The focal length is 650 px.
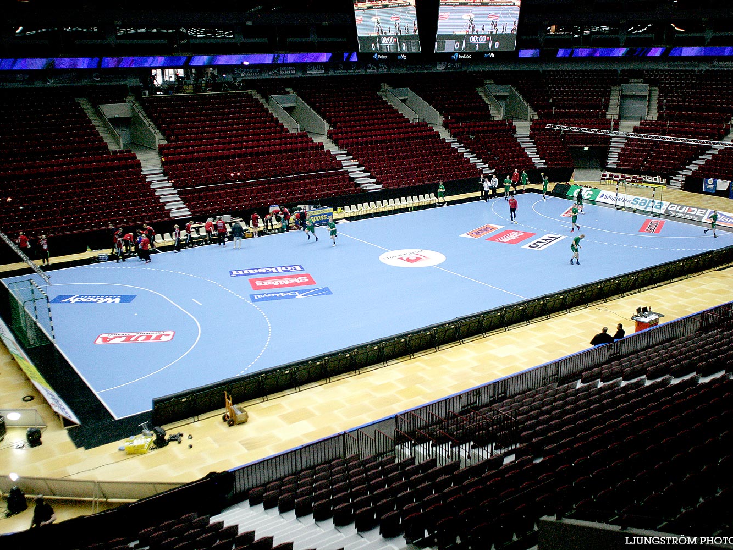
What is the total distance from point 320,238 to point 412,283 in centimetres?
878

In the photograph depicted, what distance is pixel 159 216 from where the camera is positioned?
113 feet

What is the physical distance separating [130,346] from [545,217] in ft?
80.6

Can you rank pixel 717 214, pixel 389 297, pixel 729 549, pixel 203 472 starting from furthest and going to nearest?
pixel 717 214, pixel 389 297, pixel 203 472, pixel 729 549

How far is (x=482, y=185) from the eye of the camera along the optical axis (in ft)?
136

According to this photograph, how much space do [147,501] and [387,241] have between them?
73.5 feet

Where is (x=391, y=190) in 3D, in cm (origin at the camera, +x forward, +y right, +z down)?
(4092, 160, -534)

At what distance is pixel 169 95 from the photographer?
45.0 metres

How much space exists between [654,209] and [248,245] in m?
23.2

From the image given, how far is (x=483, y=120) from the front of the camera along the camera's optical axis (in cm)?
5317

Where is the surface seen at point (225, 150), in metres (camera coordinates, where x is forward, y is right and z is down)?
(40.80, -8.88, -7.79)

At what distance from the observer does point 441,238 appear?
32850 mm

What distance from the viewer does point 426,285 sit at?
2601 cm

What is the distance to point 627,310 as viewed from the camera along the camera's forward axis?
23.4m

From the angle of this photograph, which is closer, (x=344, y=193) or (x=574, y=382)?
(x=574, y=382)

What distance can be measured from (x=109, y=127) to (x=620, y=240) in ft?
102

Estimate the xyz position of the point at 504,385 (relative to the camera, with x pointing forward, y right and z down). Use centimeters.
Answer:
(1663, 356, 284)

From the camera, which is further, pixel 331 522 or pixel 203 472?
pixel 203 472

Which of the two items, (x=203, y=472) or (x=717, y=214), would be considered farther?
(x=717, y=214)

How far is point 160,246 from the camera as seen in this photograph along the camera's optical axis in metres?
32.6

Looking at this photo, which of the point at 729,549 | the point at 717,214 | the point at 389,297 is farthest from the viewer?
the point at 717,214

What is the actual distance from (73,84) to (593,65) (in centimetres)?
4459

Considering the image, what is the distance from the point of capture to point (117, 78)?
4490cm
